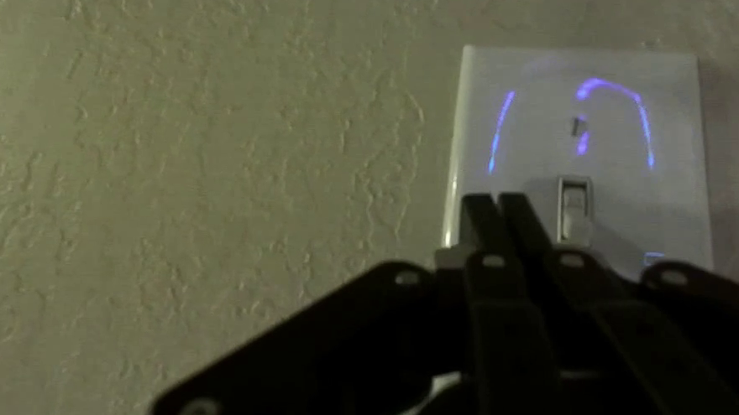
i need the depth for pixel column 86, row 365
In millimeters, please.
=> 205 millimeters
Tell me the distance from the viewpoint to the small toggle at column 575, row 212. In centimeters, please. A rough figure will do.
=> 20 centimeters
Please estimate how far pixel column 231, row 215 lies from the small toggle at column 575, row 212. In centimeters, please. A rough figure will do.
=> 12 centimeters
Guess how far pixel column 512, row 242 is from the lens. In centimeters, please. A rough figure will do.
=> 15 centimeters
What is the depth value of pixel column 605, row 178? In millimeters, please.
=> 203 millimeters
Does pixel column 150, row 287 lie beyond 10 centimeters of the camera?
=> yes
